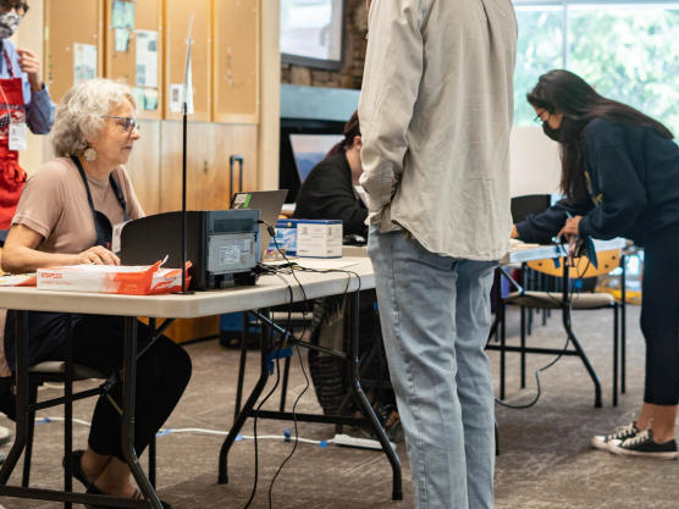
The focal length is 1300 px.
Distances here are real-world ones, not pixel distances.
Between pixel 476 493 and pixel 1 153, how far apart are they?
7.84 feet

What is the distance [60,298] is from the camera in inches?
113

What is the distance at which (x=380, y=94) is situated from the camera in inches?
113

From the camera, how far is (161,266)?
3.02 metres

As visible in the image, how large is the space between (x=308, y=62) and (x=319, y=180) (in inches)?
168

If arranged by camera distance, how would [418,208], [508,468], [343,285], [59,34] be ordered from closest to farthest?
[418,208]
[343,285]
[508,468]
[59,34]

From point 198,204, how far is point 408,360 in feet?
14.0

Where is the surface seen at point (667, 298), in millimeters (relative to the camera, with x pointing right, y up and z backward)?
(1114, -149, -4457)

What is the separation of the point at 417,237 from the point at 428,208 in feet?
0.23

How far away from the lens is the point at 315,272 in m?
3.50

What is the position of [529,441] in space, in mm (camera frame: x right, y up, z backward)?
(707, -696, -4879)

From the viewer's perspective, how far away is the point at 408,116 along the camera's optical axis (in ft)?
9.36

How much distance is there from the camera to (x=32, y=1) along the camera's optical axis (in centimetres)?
569

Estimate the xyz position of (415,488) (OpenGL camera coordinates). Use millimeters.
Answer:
(174, -536, -2988)

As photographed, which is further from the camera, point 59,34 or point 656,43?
point 656,43

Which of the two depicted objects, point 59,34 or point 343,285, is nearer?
point 343,285

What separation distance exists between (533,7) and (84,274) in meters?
9.80

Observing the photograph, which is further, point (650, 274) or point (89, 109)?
point (650, 274)

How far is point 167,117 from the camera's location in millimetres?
6807

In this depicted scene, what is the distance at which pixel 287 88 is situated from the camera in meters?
8.09

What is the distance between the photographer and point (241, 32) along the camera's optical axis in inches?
291

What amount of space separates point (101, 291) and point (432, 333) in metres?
0.75

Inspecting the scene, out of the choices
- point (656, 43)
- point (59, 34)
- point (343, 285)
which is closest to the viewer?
point (343, 285)
